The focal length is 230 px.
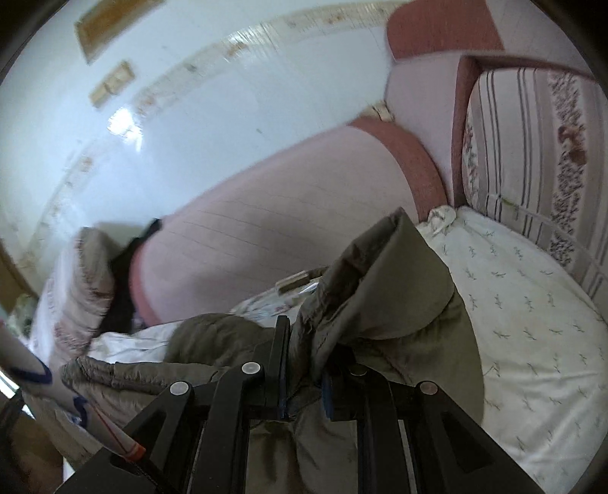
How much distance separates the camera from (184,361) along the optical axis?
0.813ft

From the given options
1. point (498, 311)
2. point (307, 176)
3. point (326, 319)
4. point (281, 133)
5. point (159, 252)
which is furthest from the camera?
point (281, 133)

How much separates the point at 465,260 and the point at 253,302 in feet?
1.291

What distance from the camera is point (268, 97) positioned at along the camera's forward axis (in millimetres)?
506

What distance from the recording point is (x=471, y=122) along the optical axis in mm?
302

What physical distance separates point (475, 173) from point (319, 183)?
0.321 meters

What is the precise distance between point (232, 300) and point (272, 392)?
0.411m

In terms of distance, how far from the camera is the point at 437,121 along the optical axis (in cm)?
37.3

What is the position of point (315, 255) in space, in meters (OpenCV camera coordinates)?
(0.029, -0.015, 0.437)

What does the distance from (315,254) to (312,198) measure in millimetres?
104

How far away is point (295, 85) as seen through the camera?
495mm

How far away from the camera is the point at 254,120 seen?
53.9 centimetres

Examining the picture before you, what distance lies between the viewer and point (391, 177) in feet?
1.327

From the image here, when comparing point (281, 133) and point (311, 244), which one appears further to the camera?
point (281, 133)

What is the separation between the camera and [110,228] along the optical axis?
62.3cm

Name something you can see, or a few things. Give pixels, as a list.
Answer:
- olive-grey padded jacket [399,296]

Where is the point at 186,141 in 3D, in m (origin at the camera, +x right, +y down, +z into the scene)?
(-0.317, -0.339, 0.535)

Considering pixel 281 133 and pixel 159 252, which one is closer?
pixel 159 252
